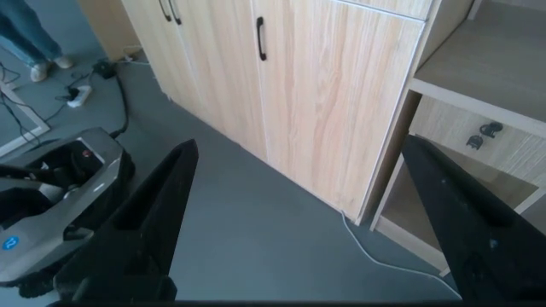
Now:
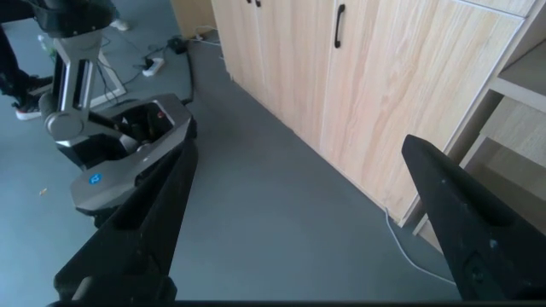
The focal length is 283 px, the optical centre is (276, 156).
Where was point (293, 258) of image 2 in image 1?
[258, 280]
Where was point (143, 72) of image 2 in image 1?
[68, 104]
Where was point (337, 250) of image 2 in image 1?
[300, 261]
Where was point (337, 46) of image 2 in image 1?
[263, 59]
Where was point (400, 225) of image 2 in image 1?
[357, 224]
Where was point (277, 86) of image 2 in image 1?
[215, 103]
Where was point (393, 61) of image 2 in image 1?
[319, 70]
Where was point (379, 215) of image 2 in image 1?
[335, 217]
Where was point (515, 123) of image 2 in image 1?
[437, 118]
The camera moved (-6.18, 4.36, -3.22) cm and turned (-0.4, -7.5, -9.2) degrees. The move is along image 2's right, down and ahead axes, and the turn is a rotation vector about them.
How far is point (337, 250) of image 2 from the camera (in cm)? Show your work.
Same point in image 1: (300, 261)
Lens distortion: small
Corrected for the turn = (300, 261) rotated by (0.4, 7.5, 9.2) degrees = (320, 266)
Disparity in x = 320 - 337 = -17 px
Pixels from centre = 320 - 276 = 44 px
Depth = (focal length * move right - pixels from centre * move ahead) / disparity = (283 * (-6.18) - 44 * (-3.22)) / (-17) = (-1748.94 - (-141.68)) / (-17) = -1607.26 / (-17) = 94.5 cm
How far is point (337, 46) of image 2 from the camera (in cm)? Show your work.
Same point in image 1: (263, 59)
Lens distortion: small
Corrected for the turn = (263, 59) rotated by (0.4, 7.5, 9.2) degrees = (316, 58)
Disparity in x = 316 - 337 = -21 px
Pixels from centre = 316 - 276 = 40 px
Depth = (focal length * move right - pixels from centre * move ahead) / disparity = (283 * (-6.18) - 40 * (-3.22)) / (-21) = (-1748.94 - (-128.8)) / (-21) = -1620.14 / (-21) = 77.1 cm
